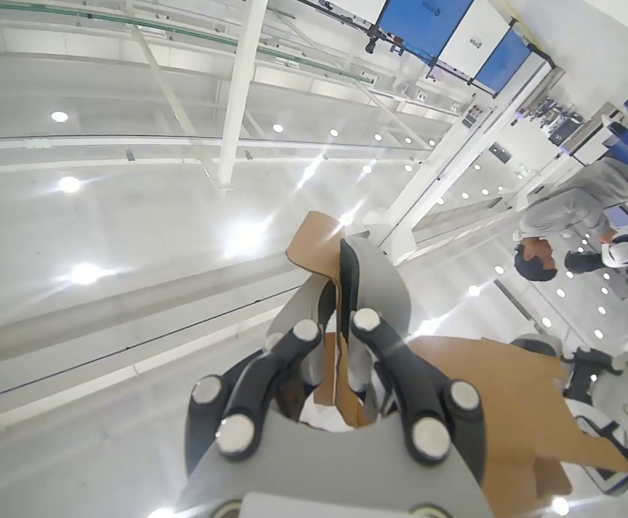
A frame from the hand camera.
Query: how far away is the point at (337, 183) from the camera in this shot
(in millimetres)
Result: 6045 millimetres
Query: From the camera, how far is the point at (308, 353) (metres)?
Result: 0.088 metres
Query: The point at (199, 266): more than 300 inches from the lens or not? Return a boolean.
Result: false
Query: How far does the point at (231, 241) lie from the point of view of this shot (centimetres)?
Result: 512.3 centimetres
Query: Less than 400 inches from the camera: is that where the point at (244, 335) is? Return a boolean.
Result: true
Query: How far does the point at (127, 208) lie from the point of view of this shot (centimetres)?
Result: 438.5 centimetres
